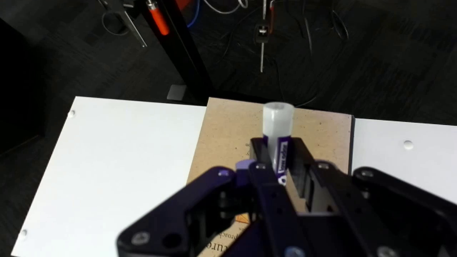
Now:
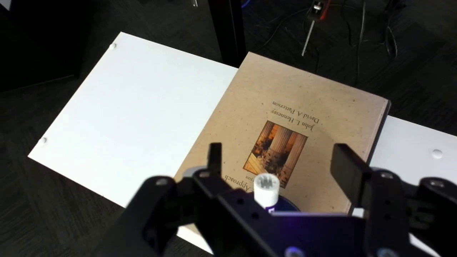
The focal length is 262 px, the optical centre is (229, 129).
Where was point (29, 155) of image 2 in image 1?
[12, 253]
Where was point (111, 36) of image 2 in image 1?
[67, 84]
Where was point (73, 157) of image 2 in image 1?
[60, 243]
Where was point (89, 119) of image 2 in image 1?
[67, 198]
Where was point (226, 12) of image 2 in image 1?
[177, 43]
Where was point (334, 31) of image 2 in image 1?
[285, 27]
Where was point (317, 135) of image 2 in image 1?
hidden
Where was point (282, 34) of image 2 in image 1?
[237, 41]
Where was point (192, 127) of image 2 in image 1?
[174, 179]
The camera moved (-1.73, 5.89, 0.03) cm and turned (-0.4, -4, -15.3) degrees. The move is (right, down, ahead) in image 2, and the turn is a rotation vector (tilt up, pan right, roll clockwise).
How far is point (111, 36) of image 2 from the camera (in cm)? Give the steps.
In image 1: (67, 84)
Lens distortion: small
With the camera's turn undone = (67, 84) rotated by (0.4, 4, 15.3) degrees = (108, 47)
Parallax in y = 47 - 36 = 11 px
Pixels from centre = 47 - 129 = -82 px
Depth = (focal length · move down - pixels from centre · move ahead) / parallax = (262 · 5.89 - (-82) · 0.03) / 11 = (1543.18 - (-2.46)) / 11 = 1545.64 / 11 = 140.5 cm
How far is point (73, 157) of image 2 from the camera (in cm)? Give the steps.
In image 1: (60, 243)
Lens distortion: small
With the camera's turn undone = (60, 243) rotated by (0.4, 4, 15.3) degrees = (63, 192)
Parallax in y = 192 - 157 = 35 px
Pixels from centre = 192 - 129 = 63 px
Depth = (focal length · move down - pixels from centre · move ahead) / parallax = (262 · 5.89 - 63 · 0.03) / 35 = (1543.18 - 1.89) / 35 = 1541.29 / 35 = 44.0 cm
